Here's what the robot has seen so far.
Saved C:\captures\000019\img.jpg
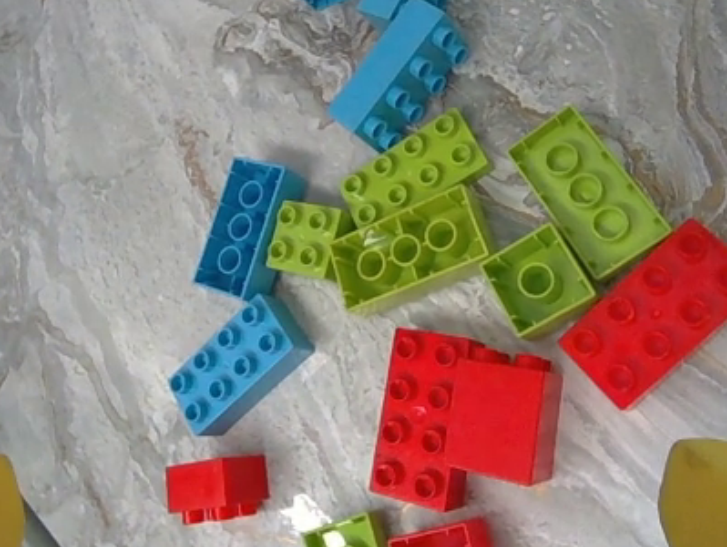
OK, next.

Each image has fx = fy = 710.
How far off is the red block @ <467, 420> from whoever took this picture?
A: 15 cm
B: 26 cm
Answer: B
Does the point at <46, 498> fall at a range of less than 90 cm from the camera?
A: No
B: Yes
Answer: B
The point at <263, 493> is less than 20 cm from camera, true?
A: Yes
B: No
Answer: B
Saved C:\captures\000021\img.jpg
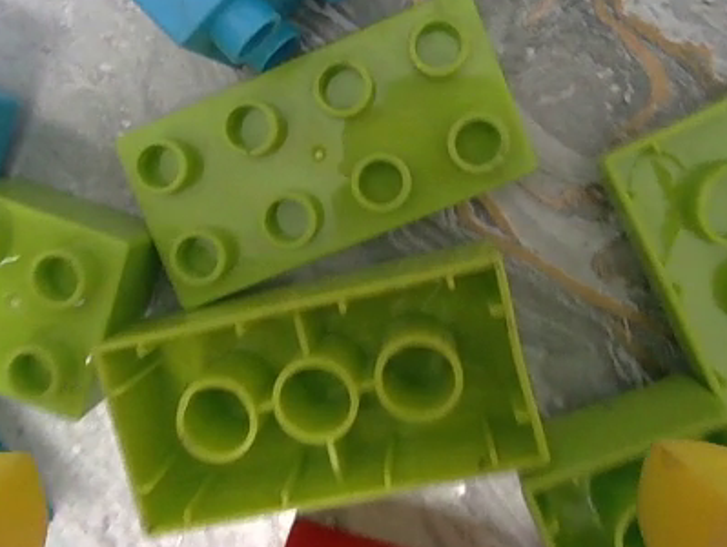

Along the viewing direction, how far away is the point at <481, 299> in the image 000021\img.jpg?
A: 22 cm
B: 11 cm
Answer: B
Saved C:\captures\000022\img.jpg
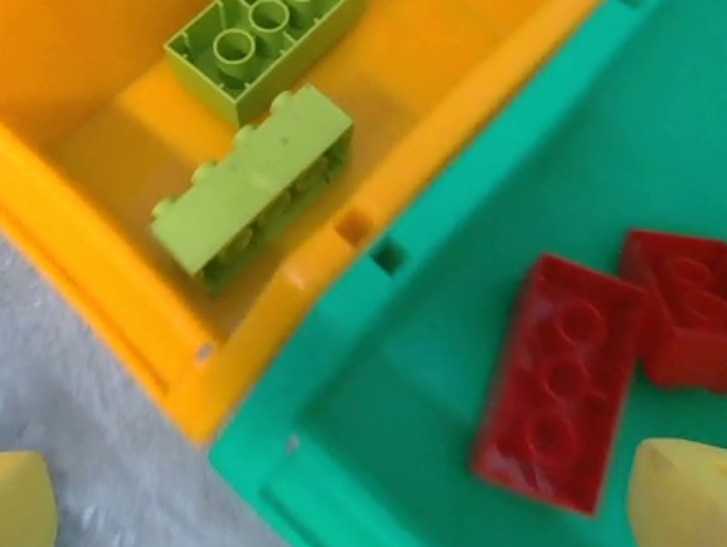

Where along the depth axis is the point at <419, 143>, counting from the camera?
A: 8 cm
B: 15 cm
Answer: B
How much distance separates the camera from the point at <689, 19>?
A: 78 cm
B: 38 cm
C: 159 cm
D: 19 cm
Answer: D
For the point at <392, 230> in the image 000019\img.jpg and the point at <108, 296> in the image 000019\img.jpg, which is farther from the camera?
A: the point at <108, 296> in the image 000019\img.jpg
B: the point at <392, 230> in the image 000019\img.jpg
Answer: A
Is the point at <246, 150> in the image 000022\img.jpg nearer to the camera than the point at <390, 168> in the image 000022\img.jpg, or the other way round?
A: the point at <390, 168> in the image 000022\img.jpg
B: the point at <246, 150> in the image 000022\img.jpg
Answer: A
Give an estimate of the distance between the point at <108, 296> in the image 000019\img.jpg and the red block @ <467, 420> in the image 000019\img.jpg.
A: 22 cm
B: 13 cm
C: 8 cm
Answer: A
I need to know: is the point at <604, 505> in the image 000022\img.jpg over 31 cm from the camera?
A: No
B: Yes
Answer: A
